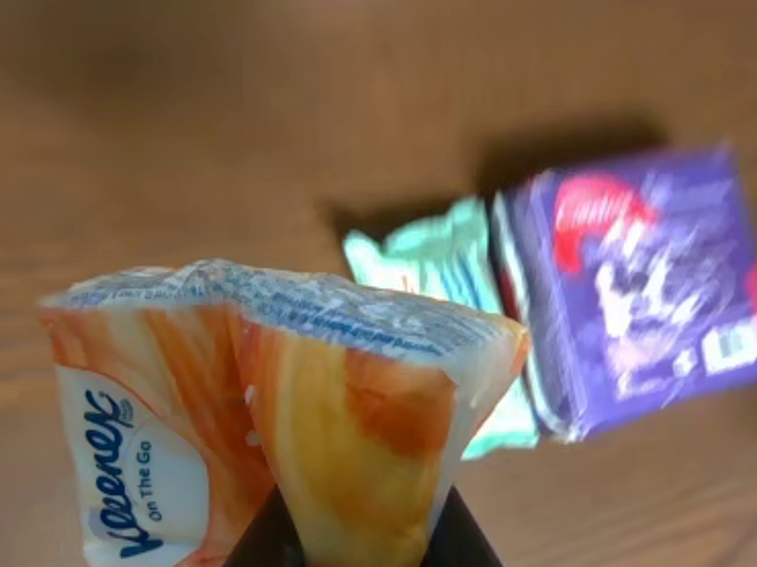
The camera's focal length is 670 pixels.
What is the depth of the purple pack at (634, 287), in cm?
31.3
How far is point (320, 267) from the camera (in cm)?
33.3
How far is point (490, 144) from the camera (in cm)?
36.2
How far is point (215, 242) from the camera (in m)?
0.320
